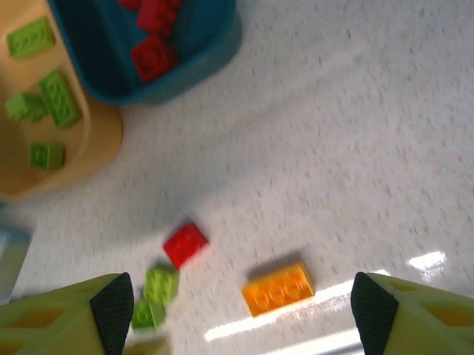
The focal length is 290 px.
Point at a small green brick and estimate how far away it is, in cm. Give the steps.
Pixel: (47, 157)
Edge pixels: (29, 155), (63, 157)
Apparent size = sqrt((63 - 29)^2 + (157 - 155)^2) = 34 px
Physical size ≈ 4.0 cm
Distance from the camera = focal length * physical size / apparent size = 290 * 4.0 / 34 = 34.1 cm
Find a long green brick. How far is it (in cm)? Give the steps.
Pixel: (24, 106)
Edge pixels: (25, 119), (27, 93)
Apparent size = sqrt((27 - 25)^2 + (119 - 93)^2) = 26 px
Physical size ≈ 3.2 cm
Distance from the camera = focal length * physical size / apparent size = 290 * 3.2 / 26 = 35.7 cm
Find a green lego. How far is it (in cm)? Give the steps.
Pixel: (32, 38)
Edge pixels: (23, 26), (35, 53)
Apparent size = sqrt((35 - 23)^2 + (53 - 26)^2) = 30 px
Physical size ≈ 3.6 cm
Distance from the camera = focal length * physical size / apparent size = 290 * 3.6 / 30 = 34.8 cm
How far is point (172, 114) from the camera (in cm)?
31.5
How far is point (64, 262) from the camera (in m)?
0.368
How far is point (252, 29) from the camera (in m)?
0.286
